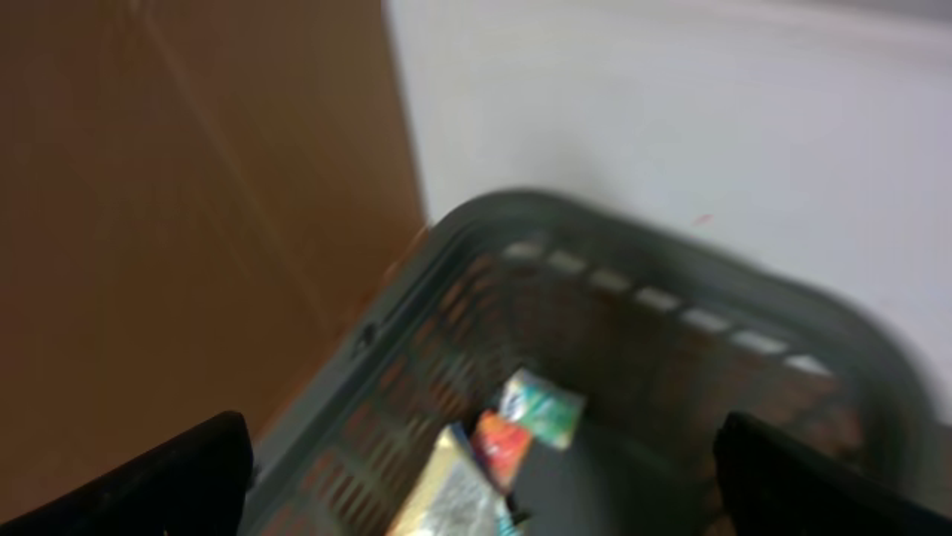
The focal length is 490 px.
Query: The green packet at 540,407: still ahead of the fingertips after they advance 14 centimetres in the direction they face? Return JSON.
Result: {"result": true}
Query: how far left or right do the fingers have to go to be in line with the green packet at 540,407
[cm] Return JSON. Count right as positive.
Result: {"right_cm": 5.9}
